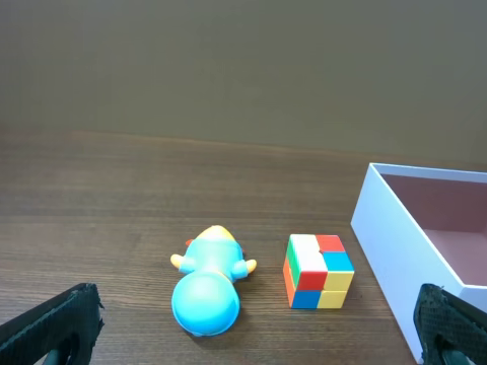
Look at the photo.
To widen the gap between the blue duck toy and the colour cube near (318, 268) by nudging only the colour cube near (318, 268), which side of the colour cube near (318, 268) do you touch, right or left, in the camera's view? -> left
In which direction, leftward or rightward from the camera, would a sideways sweep of the blue duck toy bring it into contact with the colour cube near (318, 268)? -> rightward
